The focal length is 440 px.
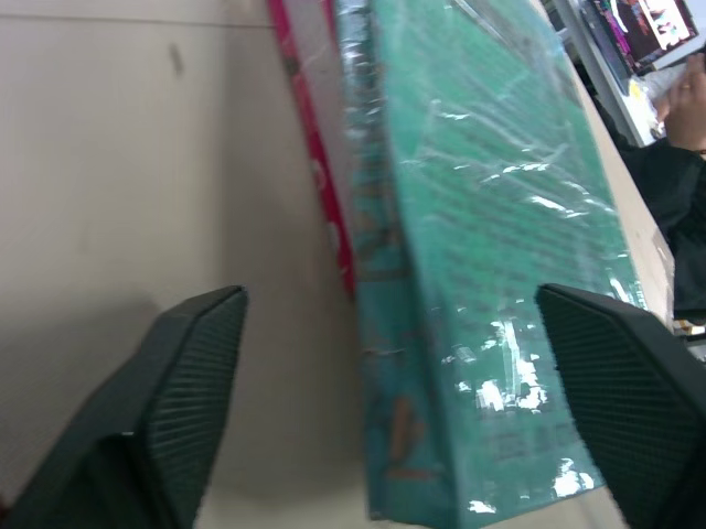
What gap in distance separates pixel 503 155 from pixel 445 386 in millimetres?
101

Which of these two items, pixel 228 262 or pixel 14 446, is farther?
pixel 228 262

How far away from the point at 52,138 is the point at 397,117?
0.296ft

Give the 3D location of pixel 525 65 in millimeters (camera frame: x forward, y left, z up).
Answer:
(214, -85, 101)

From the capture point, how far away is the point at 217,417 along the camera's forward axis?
0.081 meters

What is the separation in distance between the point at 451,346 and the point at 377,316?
0.020 metres

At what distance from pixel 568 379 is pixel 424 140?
3.11 inches

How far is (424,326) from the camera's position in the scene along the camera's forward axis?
0.106m

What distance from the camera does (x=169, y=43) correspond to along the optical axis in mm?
138

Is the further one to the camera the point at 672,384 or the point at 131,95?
the point at 131,95

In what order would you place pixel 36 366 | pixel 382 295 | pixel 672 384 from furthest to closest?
pixel 382 295, pixel 36 366, pixel 672 384

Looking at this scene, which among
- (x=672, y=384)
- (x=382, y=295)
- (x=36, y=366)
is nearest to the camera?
(x=672, y=384)

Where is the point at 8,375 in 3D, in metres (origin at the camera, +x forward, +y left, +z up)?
(0.081, 0.065, -0.020)

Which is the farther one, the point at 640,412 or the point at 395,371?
the point at 395,371

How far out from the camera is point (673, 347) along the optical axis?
67 mm

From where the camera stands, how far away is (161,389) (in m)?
0.060

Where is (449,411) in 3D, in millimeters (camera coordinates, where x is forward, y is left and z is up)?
(100, -22, -33)

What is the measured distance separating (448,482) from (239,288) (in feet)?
0.207

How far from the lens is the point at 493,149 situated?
0.162 meters

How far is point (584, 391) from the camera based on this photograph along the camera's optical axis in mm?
83

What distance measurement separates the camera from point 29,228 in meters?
0.093

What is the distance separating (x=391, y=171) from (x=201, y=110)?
0.065 metres

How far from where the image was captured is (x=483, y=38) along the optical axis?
192 millimetres
